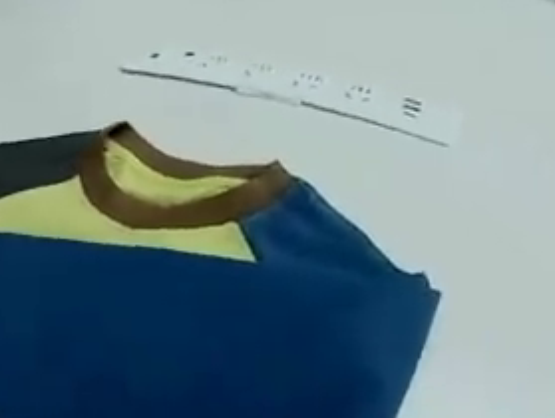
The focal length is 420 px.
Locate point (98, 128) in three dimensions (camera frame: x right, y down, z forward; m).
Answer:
(-0.134, -0.064, 0.294)

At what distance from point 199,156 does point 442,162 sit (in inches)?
6.37

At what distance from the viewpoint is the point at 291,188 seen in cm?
24.1

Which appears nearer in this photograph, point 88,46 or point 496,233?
point 496,233

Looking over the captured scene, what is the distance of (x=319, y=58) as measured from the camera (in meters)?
0.361

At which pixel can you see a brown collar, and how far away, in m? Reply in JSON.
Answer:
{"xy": [170, 190], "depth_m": 0.239}

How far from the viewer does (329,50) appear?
37.3 cm

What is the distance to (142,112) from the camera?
0.305 m

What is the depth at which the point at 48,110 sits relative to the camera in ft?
1.040

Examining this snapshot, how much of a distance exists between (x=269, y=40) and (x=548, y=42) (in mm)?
387

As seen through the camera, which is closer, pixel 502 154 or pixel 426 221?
pixel 426 221

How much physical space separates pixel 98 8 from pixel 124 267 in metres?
0.461

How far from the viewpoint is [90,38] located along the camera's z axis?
41.9 centimetres

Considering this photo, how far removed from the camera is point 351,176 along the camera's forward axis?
0.255 meters

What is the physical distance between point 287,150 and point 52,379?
19.4cm

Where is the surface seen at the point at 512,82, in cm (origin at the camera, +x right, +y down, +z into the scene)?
(23.4, -12.7, 35.5)

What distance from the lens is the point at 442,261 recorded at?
21.2 centimetres

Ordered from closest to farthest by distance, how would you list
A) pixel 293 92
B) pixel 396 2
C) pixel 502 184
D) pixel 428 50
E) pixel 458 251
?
1. pixel 458 251
2. pixel 502 184
3. pixel 293 92
4. pixel 428 50
5. pixel 396 2
